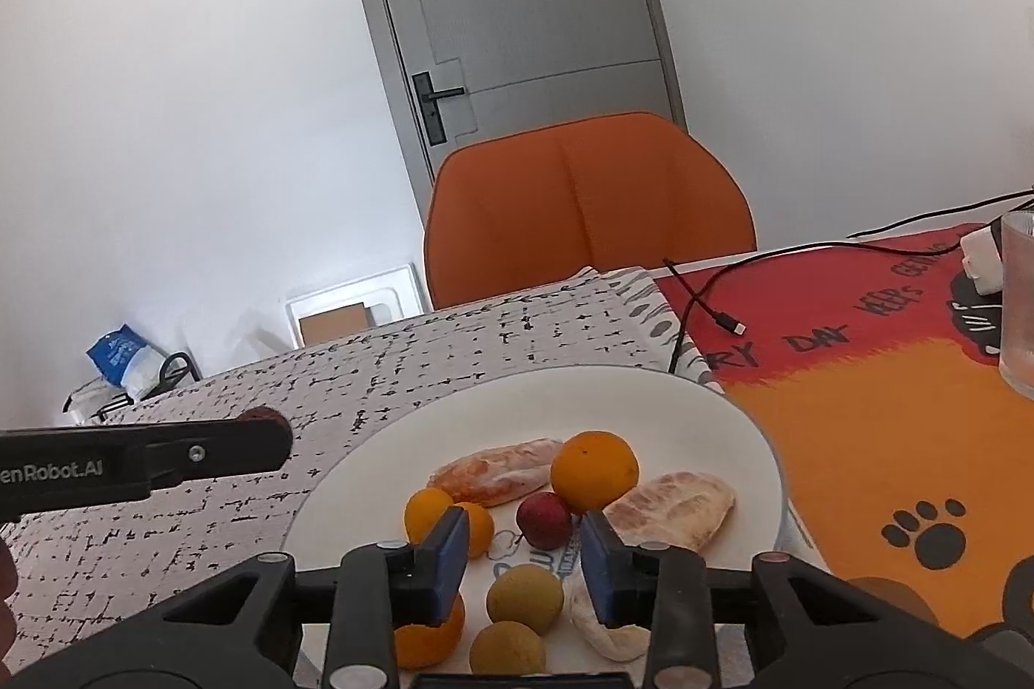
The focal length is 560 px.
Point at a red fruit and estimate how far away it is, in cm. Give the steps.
Location: (544, 519)
Edges: (527, 497), (563, 546)
Span in pixels = √((563 - 527)² + (546 - 497)²) = 61 px
Physical span ≈ 2.5 cm
Depth = focal length × physical span / span in pixels = 560 × 2.5 / 61 = 23.0 cm
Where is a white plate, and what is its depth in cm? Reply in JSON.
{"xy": [699, 419], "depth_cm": 23.9}
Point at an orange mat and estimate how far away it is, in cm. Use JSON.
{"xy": [914, 463], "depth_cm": 22.1}
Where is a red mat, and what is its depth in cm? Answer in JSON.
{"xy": [840, 315], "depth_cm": 37.0}
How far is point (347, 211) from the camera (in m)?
1.649
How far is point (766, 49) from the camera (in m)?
0.931
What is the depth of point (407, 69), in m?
1.445
